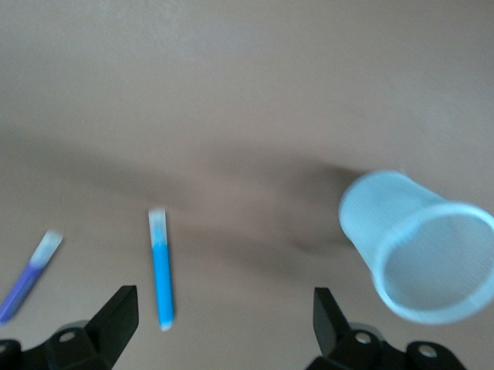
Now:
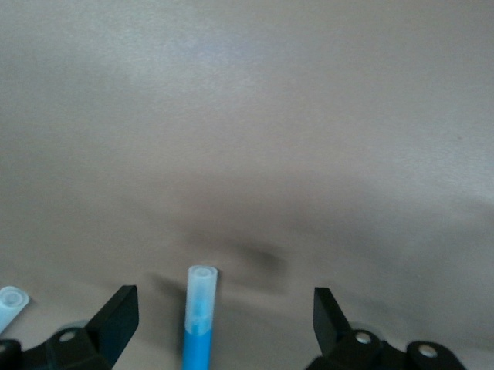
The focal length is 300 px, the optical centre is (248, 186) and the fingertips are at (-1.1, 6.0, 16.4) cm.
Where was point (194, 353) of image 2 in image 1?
[159, 257]
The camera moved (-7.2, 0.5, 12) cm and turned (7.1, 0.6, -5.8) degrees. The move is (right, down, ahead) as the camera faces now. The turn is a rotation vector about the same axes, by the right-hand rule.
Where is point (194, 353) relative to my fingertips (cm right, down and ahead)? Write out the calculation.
In image 1: (159, 257)
Lens distortion: small
Corrected for the turn = (159, 257) rotated by (-7.1, -0.6, 5.8) degrees = (143, 288)
Disparity in y = 288 − 353 = -65 px
Pixels from centre = 288 − 186 = 102 px
Depth = (focal length × move down − pixels from centre × move ahead) / disparity = (300 × 0.5 − 102 × 12) / (-65) = (150 − 1224) / (-65) = -1074 / (-65) = 16.5 cm
Right of the camera = (x − centre x) × depth / focal length = (194 − 248) × 16.5 / 300 = -3.0 cm
Down from the camera = (y − centre y) × depth / focal length = (353 − 186) × 16.5 / 300 = 9.2 cm
Offset = (right, down, depth) − fingertips = (-3.0, 9.2, 16.5) − (-1.1, 6.0, 16.4) = (-1.9, 3.2, 0.1) cm
Would closing now pinch that exact spot? no
